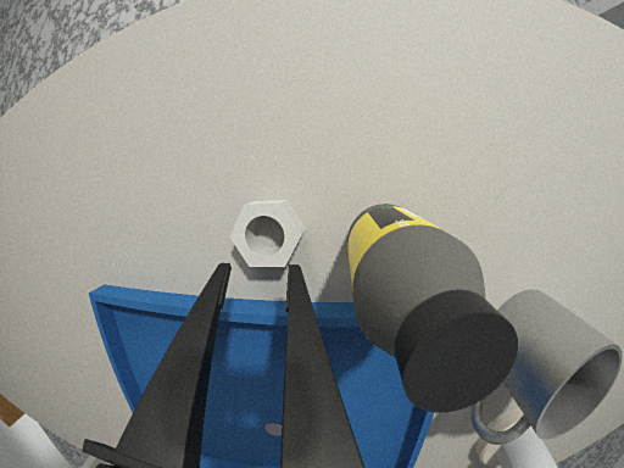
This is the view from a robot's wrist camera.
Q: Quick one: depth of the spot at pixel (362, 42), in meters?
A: That's 0.155 meters.
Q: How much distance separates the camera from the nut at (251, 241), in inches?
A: I'd estimate 7.0 inches.
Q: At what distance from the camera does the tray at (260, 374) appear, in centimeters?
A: It's about 20.9 centimeters away.
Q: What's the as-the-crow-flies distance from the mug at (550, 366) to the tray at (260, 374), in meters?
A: Approximately 0.208 meters.
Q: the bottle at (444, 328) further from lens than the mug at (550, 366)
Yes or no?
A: no
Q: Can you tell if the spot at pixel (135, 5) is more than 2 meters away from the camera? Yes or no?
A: no
